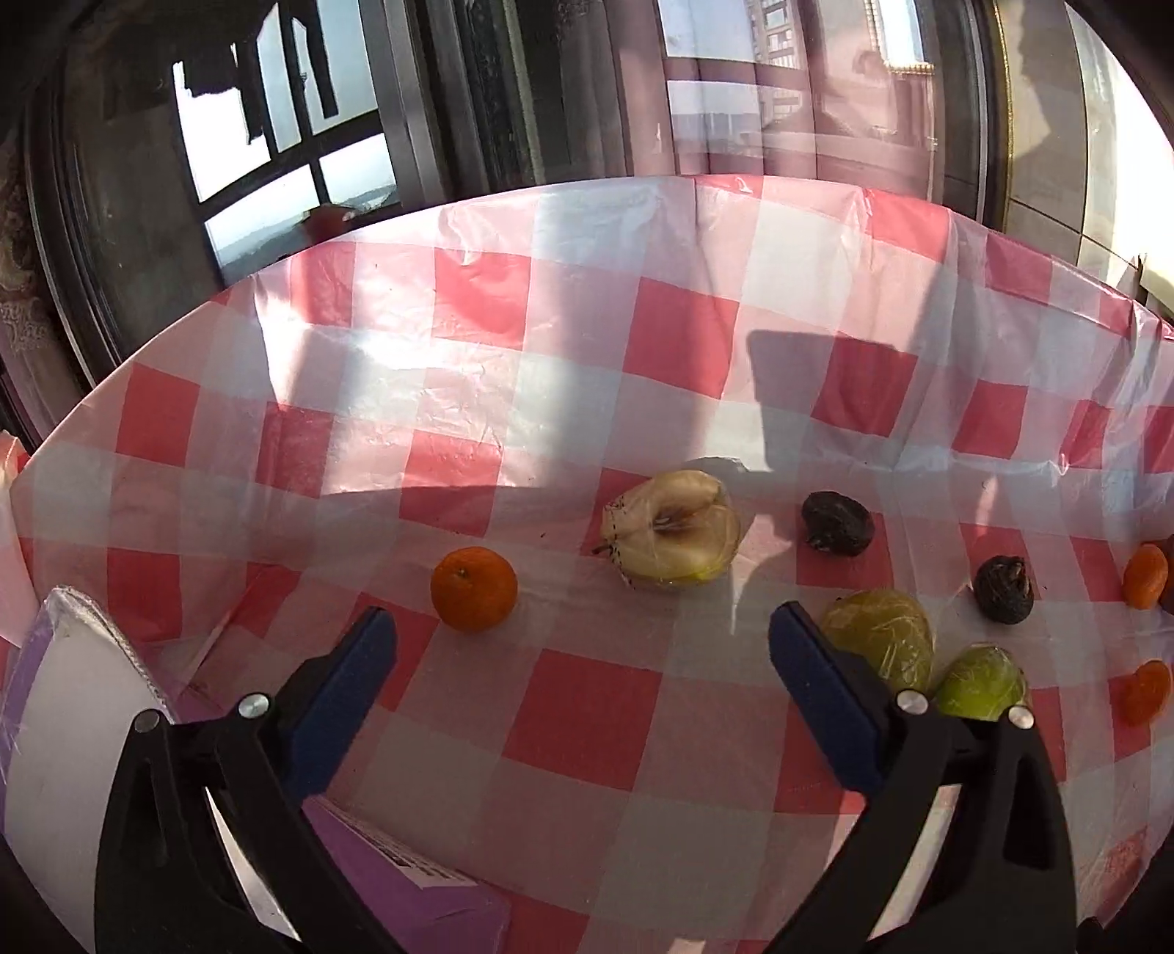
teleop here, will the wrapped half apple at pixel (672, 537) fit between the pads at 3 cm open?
no
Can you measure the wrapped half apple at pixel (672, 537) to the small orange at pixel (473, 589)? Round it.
9 cm or so.
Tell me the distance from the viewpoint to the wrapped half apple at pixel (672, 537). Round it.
20 cm or so.
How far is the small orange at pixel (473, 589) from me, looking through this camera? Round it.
The camera is 20 cm from the small orange at pixel (473, 589).
